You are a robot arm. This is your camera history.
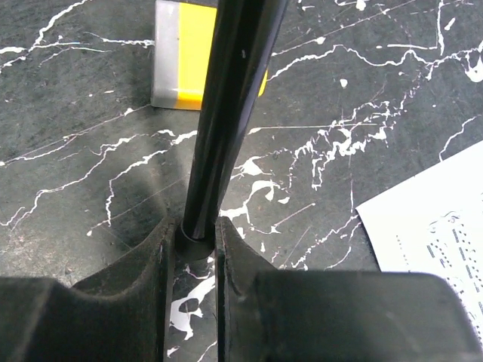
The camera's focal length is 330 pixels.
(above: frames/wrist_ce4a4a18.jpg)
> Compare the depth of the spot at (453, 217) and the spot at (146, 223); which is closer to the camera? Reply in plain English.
The spot at (146, 223) sits closer.
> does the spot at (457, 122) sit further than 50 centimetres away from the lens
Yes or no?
No
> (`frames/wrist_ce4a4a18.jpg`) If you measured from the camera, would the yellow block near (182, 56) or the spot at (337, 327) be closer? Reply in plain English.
The spot at (337, 327), it seems.
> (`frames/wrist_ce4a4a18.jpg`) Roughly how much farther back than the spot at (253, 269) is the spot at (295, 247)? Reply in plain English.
Estimated 9.0 centimetres.
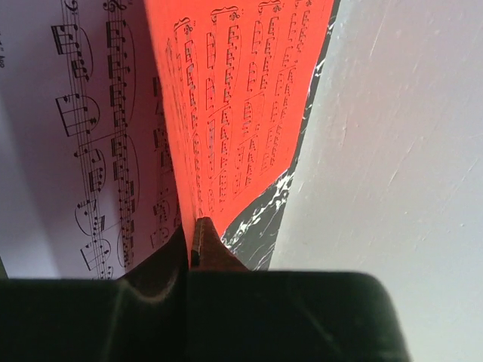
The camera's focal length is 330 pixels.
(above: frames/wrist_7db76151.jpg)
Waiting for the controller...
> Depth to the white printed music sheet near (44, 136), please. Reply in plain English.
The depth is 11.4 centimetres.
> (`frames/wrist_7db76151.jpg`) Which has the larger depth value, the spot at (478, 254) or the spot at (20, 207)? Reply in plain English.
The spot at (478, 254) lies farther out.
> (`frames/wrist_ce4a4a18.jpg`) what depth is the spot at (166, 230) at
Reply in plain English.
Somewhere near 11.9 centimetres.
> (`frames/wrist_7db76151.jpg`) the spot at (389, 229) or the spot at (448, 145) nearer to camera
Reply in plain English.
It's the spot at (448, 145).
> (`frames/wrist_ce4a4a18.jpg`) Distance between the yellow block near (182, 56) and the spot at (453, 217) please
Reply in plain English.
Approximately 18.5 centimetres.
